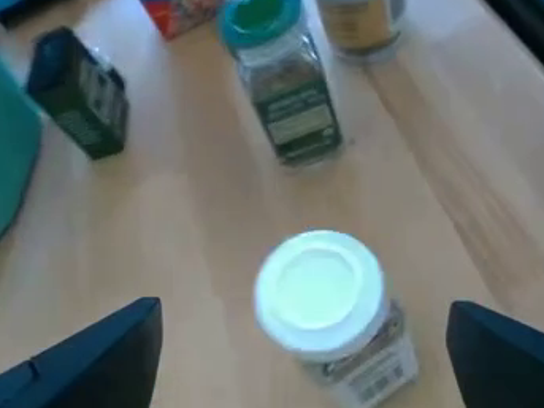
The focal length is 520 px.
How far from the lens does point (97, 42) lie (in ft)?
1.602

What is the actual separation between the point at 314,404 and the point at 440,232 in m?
0.116

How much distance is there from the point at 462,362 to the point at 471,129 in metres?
0.246

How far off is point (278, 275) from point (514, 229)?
0.159 meters

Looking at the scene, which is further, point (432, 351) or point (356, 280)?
point (432, 351)

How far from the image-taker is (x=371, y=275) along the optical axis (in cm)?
17.3

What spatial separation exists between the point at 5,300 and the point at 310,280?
0.275 metres

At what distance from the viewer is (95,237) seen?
14.27 inches

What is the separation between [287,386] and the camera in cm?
26.8

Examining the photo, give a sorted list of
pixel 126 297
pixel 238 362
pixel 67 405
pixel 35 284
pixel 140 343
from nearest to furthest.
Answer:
1. pixel 67 405
2. pixel 140 343
3. pixel 238 362
4. pixel 126 297
5. pixel 35 284

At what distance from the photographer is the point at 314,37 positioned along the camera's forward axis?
40.1cm

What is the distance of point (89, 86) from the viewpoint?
0.365 metres

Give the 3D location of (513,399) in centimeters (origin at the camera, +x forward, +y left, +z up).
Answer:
(8.2, -3.9, -3.2)

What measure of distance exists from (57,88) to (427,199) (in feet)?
0.808

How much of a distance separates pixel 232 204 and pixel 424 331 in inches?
5.76

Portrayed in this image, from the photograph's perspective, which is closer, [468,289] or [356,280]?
[356,280]

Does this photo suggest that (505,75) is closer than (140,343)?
No

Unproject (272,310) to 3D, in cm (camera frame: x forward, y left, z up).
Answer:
(17.5, 0.0, -3.7)

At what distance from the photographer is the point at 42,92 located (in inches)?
13.39

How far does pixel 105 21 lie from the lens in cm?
50.2

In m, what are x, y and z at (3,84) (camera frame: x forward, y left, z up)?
(0.391, 0.206, 0.091)

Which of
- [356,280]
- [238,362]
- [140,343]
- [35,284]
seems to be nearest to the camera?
[140,343]

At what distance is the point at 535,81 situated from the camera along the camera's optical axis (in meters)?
0.322
